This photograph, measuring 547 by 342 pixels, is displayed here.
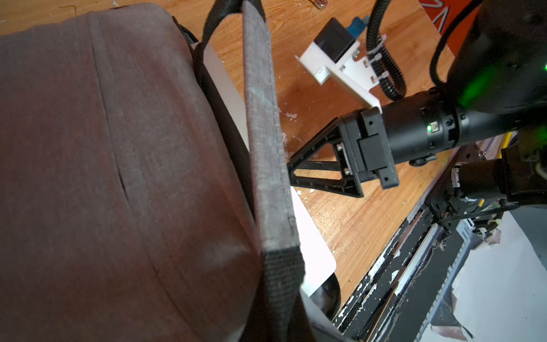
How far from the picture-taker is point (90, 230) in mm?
98

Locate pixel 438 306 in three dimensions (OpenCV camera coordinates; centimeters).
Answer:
(25.9, 21.1, 30.6)

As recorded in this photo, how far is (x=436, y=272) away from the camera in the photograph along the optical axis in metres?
0.318

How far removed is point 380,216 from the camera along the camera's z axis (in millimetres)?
303

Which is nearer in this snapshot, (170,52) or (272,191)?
(272,191)

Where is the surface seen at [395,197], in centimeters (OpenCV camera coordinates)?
(19.8, 5.0, 31.9)

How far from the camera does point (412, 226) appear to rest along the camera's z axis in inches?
12.72

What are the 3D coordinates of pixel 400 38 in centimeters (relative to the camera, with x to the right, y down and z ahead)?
(26.3, -25.0, 40.3)

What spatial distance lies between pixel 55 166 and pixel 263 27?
0.131 meters

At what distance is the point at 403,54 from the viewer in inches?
15.62

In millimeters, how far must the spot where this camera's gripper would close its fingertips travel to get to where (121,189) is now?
92

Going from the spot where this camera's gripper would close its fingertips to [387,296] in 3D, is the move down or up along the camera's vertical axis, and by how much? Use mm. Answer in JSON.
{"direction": "down", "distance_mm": 130}

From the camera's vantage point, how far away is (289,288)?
0.067 metres

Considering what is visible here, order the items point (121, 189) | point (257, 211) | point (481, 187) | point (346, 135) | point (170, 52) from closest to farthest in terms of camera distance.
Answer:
point (257, 211) → point (121, 189) → point (170, 52) → point (346, 135) → point (481, 187)

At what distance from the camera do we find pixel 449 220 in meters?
0.337

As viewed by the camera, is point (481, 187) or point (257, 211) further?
point (481, 187)

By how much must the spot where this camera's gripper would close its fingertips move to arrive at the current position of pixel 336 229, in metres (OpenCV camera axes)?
(0.087, 0.035, 0.179)

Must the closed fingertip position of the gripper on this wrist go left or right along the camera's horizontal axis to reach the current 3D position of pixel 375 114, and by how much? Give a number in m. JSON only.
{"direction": "right", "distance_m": 0.082}

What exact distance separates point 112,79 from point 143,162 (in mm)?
59

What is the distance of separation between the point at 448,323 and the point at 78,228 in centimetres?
47.8

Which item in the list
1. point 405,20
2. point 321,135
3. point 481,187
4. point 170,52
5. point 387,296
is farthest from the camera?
point 405,20

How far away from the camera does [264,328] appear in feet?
0.198

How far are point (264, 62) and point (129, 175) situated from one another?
0.091 metres

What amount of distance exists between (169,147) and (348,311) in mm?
294

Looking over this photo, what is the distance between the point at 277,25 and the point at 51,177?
32.3 cm

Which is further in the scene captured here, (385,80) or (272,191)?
(385,80)

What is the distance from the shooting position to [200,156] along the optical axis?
108 millimetres
